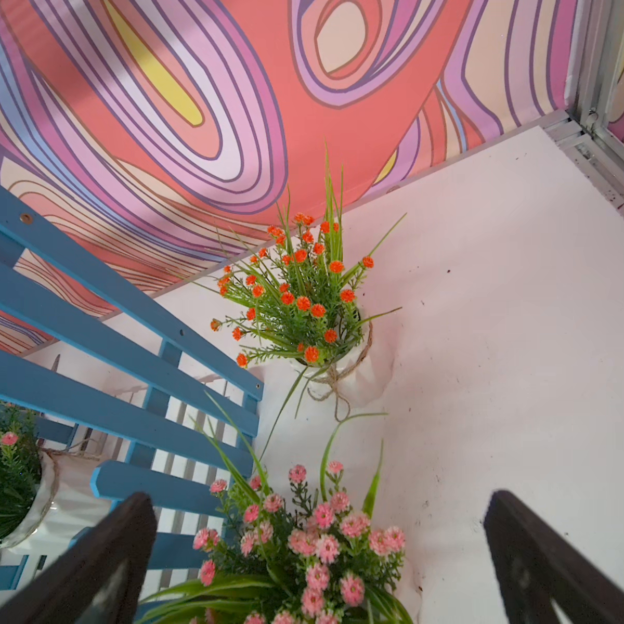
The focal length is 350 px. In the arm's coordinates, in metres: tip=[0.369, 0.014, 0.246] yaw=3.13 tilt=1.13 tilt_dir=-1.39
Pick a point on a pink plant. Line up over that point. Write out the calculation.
Pink plant: pixel (206, 575)
Spot straight below the gripper: (402, 543)
Gap right in the image ~ -0.106 m
Gap up in the image ~ -0.012 m
Image right, in the arm's axes = (cos(yaw), sin(yaw)) = (cos(3.13), sin(3.13)) = (-1.000, 0.012)
Image up, in the arm's axes = (-sin(yaw), cos(yaw)) = (-0.012, -1.000)
Move = gap right * image right + gap up * image up = -0.106 * (-1.000, 0.012) + (-0.012) * (-0.012, -1.000) = (0.106, 0.011) m
Goal = tip + move = (0.369, 0.014) + (0.106, 0.011) = (0.475, 0.025) m
Length of the move = sqrt(0.106**2 + 0.011**2) = 0.107 m
Lined up before the move (within 0.02 m)? 0.107 >= 0.02, so no
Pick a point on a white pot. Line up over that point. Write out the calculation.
White pot: pixel (67, 508)
Spot straight below the gripper: (402, 543)
Gap right in the image ~ -0.354 m
Gap up in the image ~ 0.040 m
Image right, in the arm's axes = (cos(yaw), sin(yaw)) = (cos(3.13), sin(3.13)) = (-1.000, 0.012)
Image up, in the arm's axes = (-sin(yaw), cos(yaw)) = (-0.012, -1.000)
Move = gap right * image right + gap up * image up = -0.354 * (-1.000, 0.012) + 0.040 * (-0.012, -1.000) = (0.354, -0.044) m
Goal = tip + move = (0.369, 0.014) + (0.354, -0.044) = (0.723, -0.030) m
Length of the move = sqrt(0.354**2 + (-0.044)**2) = 0.357 m
Lined up before the move (within 0.02 m)? 0.357 >= 0.02, so no
